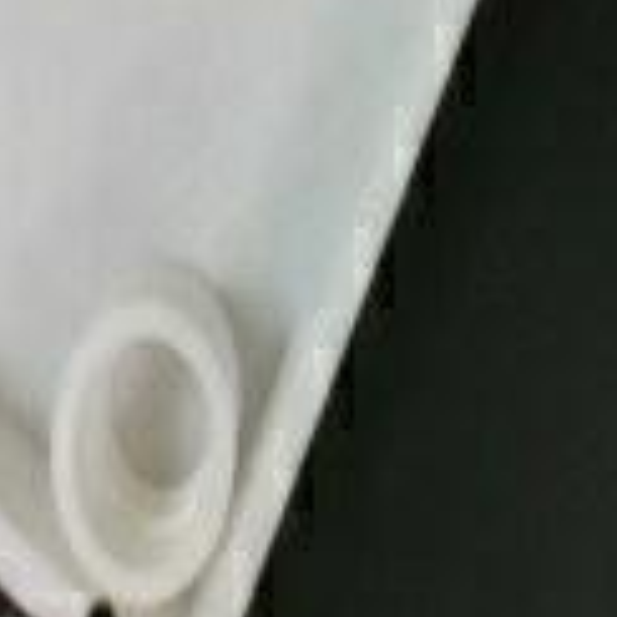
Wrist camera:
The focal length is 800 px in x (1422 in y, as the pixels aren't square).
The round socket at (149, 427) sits 18.0 centimeters from the camera.
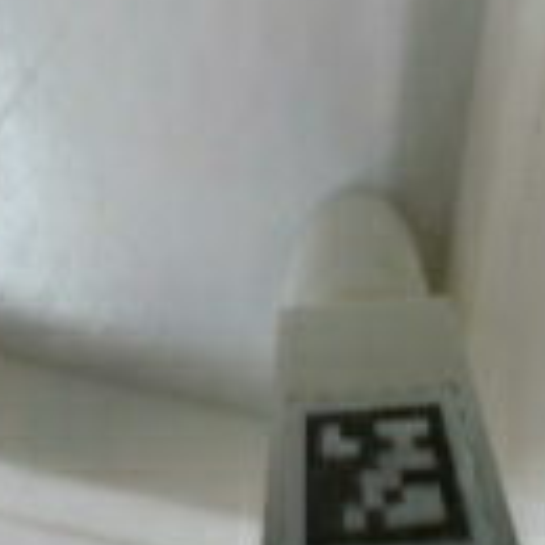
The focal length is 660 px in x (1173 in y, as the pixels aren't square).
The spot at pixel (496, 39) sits 12.8 centimeters from the camera.
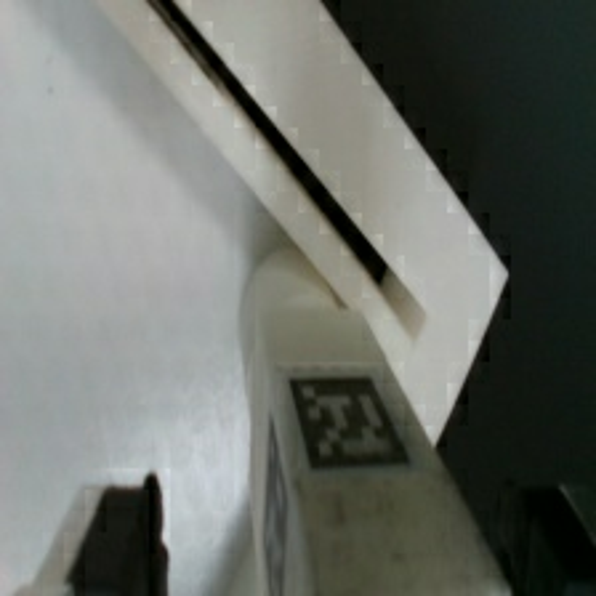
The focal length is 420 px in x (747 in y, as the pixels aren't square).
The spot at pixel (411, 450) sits 8.2 centimeters from the camera.
